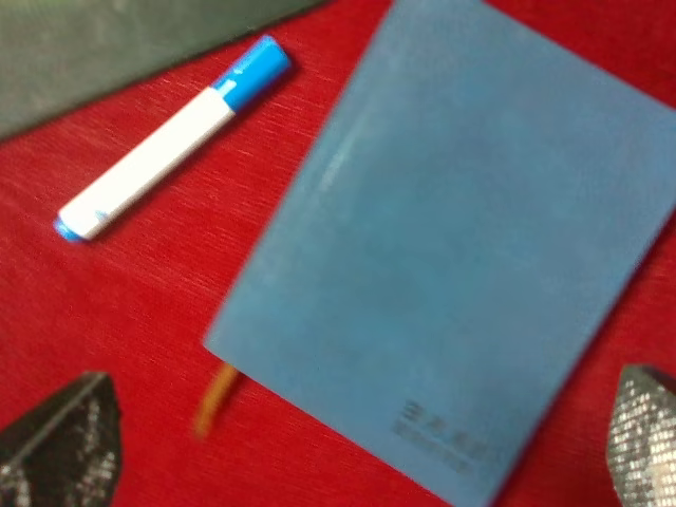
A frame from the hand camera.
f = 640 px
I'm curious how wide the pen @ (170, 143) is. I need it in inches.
0.8 inches.
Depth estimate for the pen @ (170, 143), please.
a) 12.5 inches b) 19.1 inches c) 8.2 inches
a) 12.5 inches
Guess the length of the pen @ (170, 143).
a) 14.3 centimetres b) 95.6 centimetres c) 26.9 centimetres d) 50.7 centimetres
a) 14.3 centimetres
